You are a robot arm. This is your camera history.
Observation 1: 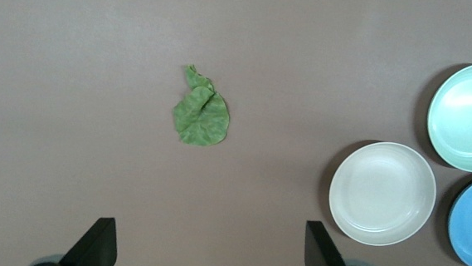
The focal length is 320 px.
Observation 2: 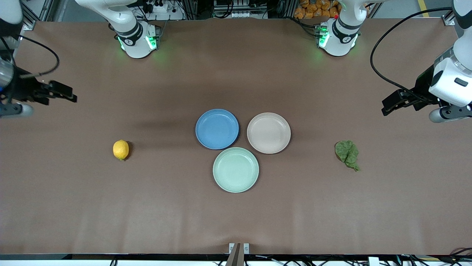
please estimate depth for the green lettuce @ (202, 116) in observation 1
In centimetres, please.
58.8 centimetres.

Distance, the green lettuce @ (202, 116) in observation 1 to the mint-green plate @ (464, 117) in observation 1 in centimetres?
48.5 centimetres.

